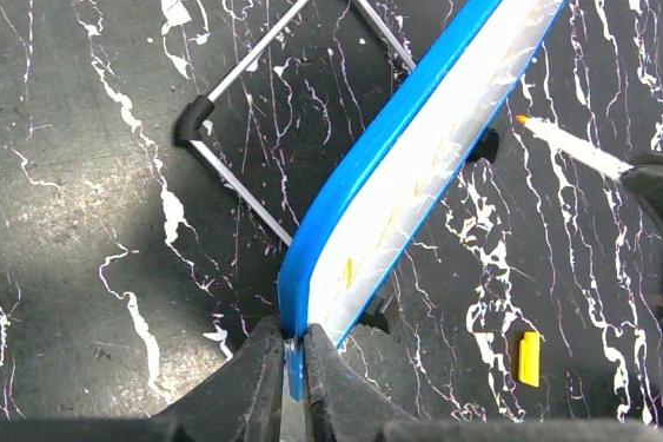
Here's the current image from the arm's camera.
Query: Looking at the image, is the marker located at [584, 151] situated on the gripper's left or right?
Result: right
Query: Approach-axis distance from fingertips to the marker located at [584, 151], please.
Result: approximately 14.0 centimeters
